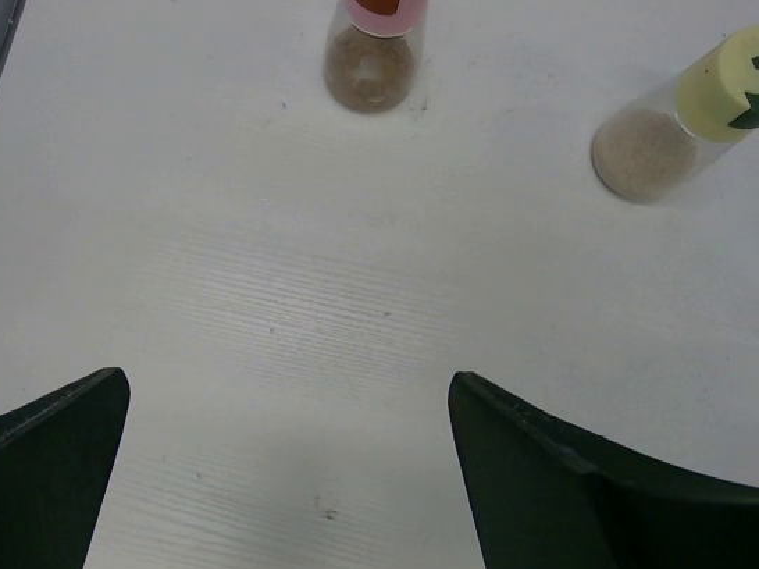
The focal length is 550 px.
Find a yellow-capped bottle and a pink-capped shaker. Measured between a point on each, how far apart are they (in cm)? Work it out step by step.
Yellow-capped bottle: at (667, 135), depth ≈ 30.2 cm
Pink-capped shaker: at (374, 46), depth ≈ 30.0 cm
Gap across the image ≈ 17.2 cm
Depth gap = 30.2 - 30.0 = 0.2 cm
Straight-line distance = sqrt(gap across the image^2 + depth gap^2) = sqrt(17.2^2 + 0.2^2) = 17.2 cm
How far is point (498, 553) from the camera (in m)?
0.112
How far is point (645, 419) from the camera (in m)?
0.341
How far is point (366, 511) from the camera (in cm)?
33.2
